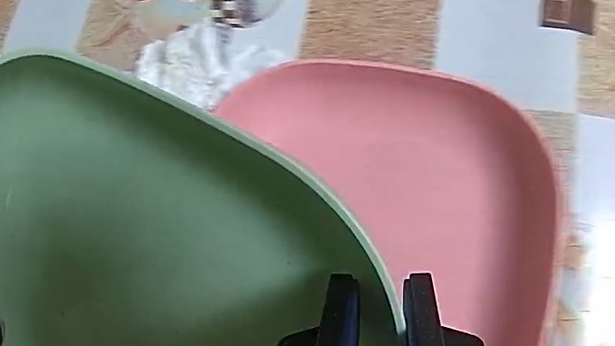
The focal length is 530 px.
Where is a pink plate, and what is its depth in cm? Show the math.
Position in the image: (444, 173)
Edge pixels: (314, 60), (553, 290)
Span in pixels = √((553 − 314)² + (290 − 60)²) = 332 px
Real span ≈ 12.4 cm
Distance from the camera = focal length × real span ÷ span in pixels = 530 × 12.4 ÷ 332 = 19.8 cm
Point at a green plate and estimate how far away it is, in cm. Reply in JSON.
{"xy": [142, 250], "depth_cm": 13.0}
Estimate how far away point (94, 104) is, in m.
0.124
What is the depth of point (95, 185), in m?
0.129
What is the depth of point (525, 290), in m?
0.186
